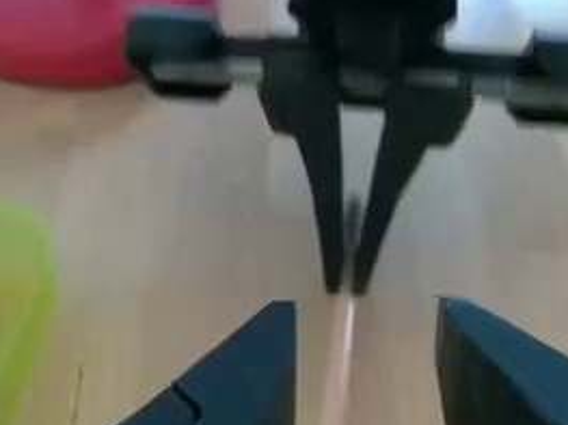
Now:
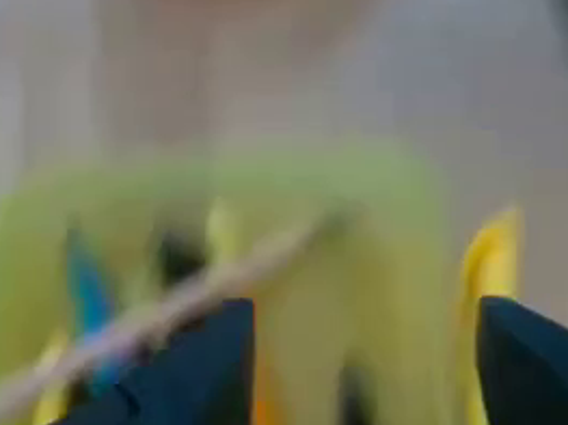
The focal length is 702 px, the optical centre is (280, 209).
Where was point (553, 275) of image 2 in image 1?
[160, 356]
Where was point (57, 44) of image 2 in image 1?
out of view
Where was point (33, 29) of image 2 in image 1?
out of view
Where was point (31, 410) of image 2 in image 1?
out of view
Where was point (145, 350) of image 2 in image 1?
out of view
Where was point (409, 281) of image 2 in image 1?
[42, 337]
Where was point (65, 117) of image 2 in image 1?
out of view
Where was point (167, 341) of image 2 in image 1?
out of view
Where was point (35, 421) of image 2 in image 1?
out of view
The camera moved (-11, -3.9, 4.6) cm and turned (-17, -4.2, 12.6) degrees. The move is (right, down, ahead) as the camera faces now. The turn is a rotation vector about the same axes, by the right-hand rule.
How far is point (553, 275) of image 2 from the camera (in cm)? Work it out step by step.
Match in image 1: (160, 356)
Lens distortion: small
Without the rotation = (160, 356) rotated by (17, 4.2, -12.6) degrees = (226, 163)
Shift in x = 226 − 553 = -327 px
Pixels from centre = 226 − 280 = -54 px
Depth = (focal length × move right − pixels from centre × move ahead) / shift = (702 × (-11) − (-54) × 4.6) / (-327) = (-7722 − (-248.4)) / (-327) = -7473.6 / (-327) = 22.9 cm
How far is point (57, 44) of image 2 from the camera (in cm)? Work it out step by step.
Match in image 1: out of view, so can't triangulate
Depth by eye ≈ 29.2 cm
